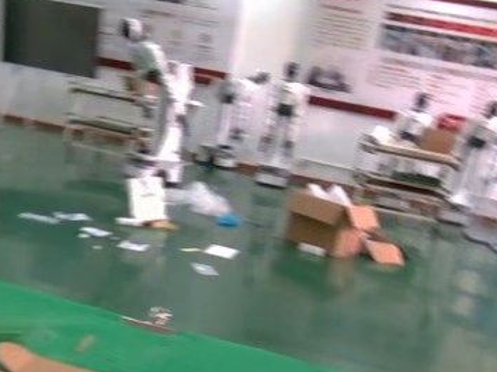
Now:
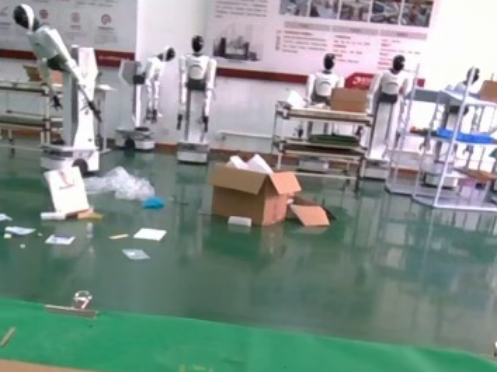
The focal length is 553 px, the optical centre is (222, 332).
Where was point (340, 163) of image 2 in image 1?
[419, 203]
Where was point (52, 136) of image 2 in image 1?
[138, 145]
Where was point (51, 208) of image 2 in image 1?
[128, 214]
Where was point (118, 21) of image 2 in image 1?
[217, 42]
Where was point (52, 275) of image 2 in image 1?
[119, 279]
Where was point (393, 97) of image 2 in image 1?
[483, 142]
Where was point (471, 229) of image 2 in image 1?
out of view
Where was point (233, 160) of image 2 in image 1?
[313, 188]
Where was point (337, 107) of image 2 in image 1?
[424, 146]
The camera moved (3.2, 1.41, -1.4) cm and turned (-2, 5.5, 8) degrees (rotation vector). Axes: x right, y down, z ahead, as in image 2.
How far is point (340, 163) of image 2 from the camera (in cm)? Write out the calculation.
Same point in image 1: (419, 203)
Lens distortion: small
With the camera's turn undone = (419, 203) rotated by (2, -5.5, -8) degrees = (342, 164)
Parallax in x = 342 − 340 = 2 px, too small to triangulate
Depth by eye ≈ 566.9 cm
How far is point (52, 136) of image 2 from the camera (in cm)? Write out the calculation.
Same point in image 1: (138, 145)
Lens distortion: small
With the camera's turn undone = (138, 145) rotated by (2, -5.5, -8) degrees = (54, 137)
Parallax in x = 54 − 52 = 2 px, too small to triangulate
Depth by eye ≈ 562.8 cm
